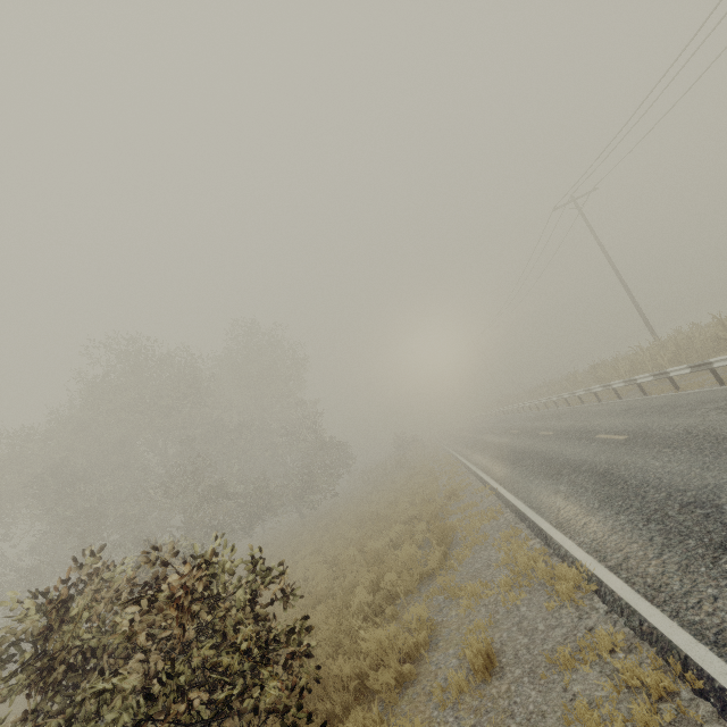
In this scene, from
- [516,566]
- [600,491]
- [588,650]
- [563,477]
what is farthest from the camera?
[563,477]

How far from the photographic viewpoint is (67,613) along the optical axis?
535cm

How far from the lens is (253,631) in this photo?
14.0 feet

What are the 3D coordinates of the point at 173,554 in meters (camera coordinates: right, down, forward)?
(-2.56, 2.57, 4.89)

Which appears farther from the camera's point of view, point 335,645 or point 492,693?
point 335,645

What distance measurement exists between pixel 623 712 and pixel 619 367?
1985 centimetres

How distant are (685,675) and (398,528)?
9.63 meters

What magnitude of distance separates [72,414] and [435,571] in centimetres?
2719

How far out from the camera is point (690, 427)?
8.65 m

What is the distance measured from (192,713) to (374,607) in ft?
14.4

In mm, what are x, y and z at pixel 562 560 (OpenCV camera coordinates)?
(3398, 3359, 6195)

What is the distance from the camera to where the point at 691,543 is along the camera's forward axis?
4.75 metres

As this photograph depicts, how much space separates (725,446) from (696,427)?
193cm

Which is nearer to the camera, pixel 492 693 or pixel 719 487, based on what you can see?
pixel 492 693

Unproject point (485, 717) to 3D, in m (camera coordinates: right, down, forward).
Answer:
(1.34, 3.89, 3.99)

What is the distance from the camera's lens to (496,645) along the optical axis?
5016 millimetres

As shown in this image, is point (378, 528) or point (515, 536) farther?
point (378, 528)

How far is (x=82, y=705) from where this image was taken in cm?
477

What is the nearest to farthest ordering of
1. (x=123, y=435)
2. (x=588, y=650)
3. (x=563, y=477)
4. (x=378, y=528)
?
(x=588, y=650), (x=563, y=477), (x=378, y=528), (x=123, y=435)

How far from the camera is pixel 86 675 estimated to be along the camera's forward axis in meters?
5.04

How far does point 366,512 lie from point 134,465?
1556 centimetres
